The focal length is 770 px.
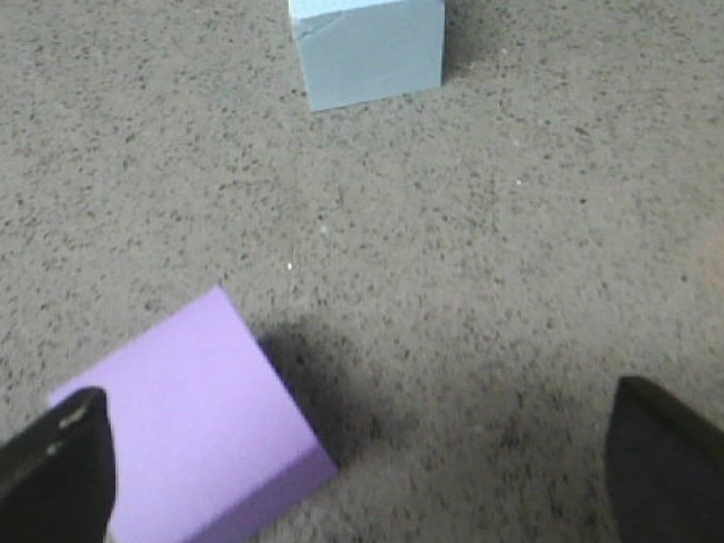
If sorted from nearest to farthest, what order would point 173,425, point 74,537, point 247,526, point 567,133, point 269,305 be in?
point 74,537
point 173,425
point 247,526
point 269,305
point 567,133

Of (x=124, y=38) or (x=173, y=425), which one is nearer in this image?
(x=173, y=425)

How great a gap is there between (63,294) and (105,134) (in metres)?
0.076

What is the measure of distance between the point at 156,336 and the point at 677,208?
0.208m

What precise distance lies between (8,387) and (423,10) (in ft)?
0.708

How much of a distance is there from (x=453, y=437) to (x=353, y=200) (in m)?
0.105

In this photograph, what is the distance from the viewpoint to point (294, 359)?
0.296m

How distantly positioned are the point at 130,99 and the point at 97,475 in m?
0.270

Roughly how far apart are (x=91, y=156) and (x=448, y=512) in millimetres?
211

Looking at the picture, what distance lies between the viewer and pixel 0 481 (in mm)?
87

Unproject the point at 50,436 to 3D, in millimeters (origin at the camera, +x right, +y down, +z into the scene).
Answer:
(-39, 20, 98)

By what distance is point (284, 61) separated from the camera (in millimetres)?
351

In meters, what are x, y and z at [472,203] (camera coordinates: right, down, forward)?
(0.046, -0.028, 0.317)

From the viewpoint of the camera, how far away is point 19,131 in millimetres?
344

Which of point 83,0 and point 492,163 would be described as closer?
point 492,163

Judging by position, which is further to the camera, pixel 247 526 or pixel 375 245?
pixel 375 245

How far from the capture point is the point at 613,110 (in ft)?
1.081

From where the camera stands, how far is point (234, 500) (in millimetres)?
221

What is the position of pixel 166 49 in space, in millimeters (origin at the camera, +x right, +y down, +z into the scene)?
(-92, -105, 358)

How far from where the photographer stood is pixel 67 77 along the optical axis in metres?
0.355

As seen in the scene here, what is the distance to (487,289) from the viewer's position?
30.2 cm

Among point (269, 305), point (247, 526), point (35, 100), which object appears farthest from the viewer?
point (35, 100)

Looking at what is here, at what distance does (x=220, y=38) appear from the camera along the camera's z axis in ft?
1.176
